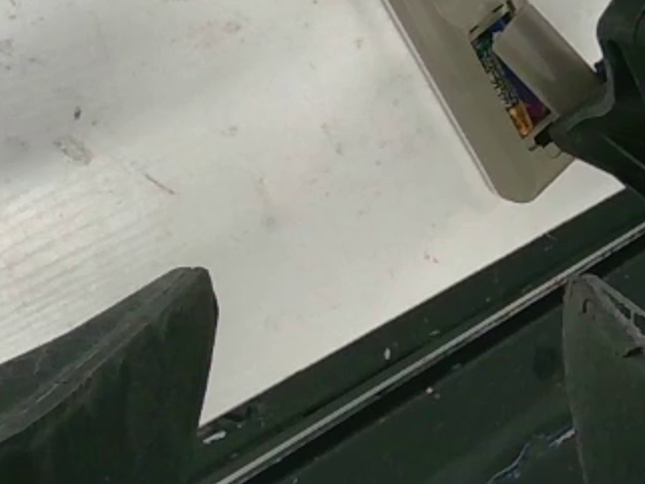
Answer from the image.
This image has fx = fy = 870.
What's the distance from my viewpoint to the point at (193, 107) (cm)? About 29.1 cm from the camera.
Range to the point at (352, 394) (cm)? Estimated at 35.0 cm.
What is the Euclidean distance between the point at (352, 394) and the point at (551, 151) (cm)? Around 12.5 cm, point to point.
